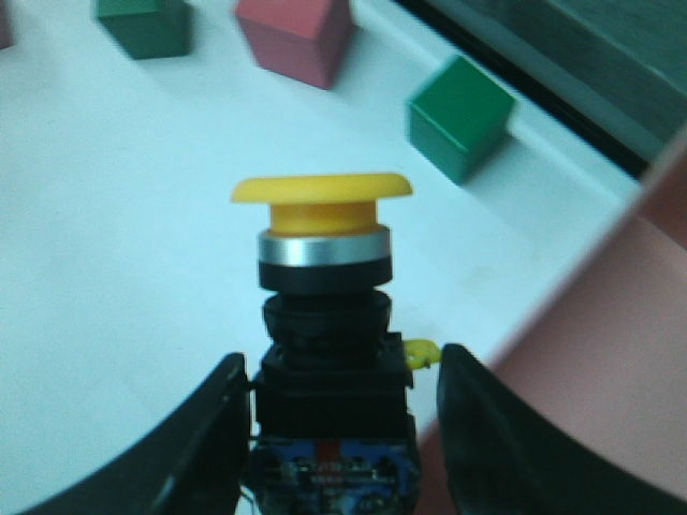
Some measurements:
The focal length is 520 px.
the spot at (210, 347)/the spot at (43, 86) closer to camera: The spot at (210, 347)
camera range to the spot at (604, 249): 31.1 cm
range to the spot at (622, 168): 32.3 cm
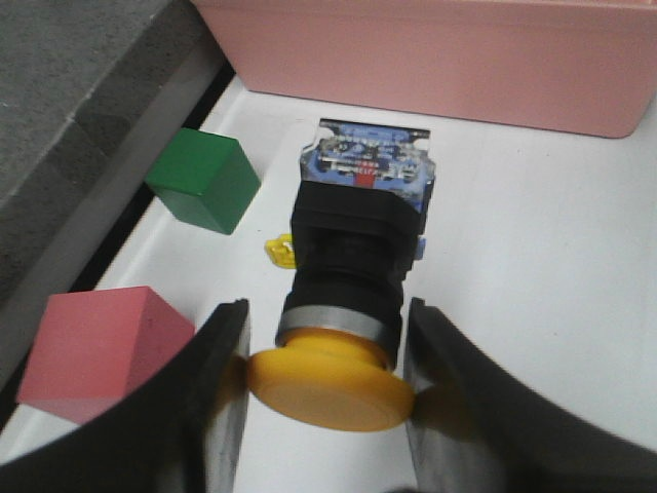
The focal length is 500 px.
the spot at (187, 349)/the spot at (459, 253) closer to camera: The spot at (187, 349)
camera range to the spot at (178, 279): 32.4 cm
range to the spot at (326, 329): 10.3 cm
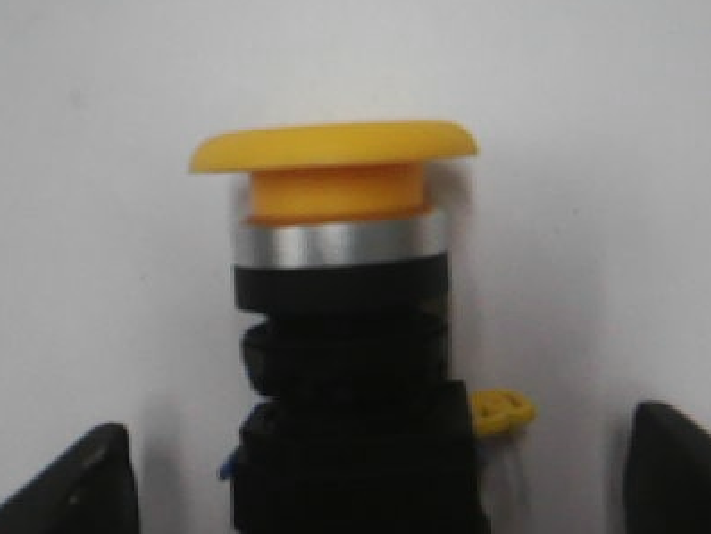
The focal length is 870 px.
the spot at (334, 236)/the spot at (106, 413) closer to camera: The spot at (334, 236)
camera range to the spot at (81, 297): 13.0 cm
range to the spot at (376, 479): 9.7 cm
